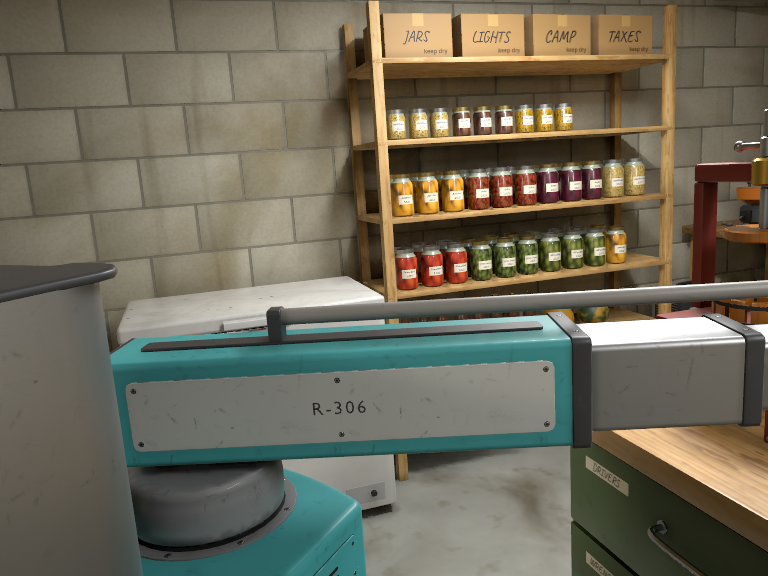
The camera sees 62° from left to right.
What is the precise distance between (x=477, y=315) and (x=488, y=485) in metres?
0.703

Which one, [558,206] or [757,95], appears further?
[757,95]

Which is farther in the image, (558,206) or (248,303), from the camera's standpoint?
(558,206)

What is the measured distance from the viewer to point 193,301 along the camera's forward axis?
7.848 feet

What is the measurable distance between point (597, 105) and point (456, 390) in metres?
2.965

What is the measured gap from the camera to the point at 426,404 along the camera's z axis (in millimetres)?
515

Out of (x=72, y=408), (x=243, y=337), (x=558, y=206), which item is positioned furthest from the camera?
(x=558, y=206)

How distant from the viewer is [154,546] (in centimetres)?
53.3

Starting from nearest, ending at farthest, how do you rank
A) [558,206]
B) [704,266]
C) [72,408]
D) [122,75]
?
[72,408], [704,266], [122,75], [558,206]

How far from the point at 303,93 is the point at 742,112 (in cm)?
238.0

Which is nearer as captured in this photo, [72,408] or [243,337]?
[72,408]

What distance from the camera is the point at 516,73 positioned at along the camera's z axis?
2.883m

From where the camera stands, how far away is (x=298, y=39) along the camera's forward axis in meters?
2.645

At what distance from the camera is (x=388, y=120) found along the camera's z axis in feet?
8.121

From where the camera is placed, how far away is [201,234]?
265.0 cm

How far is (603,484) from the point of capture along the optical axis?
1.049 meters

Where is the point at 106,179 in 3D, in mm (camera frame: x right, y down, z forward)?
(-1098, -429, 2507)

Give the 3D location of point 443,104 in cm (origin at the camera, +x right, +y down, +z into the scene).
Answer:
(27.1, -83.5, 288.3)

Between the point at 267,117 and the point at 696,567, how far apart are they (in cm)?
230.8

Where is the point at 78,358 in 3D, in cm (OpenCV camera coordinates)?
(-15.7, 3.6, 32.6)

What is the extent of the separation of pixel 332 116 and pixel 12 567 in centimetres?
259.3

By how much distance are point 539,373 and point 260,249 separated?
7.654 ft

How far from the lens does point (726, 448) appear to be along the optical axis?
88.9 centimetres
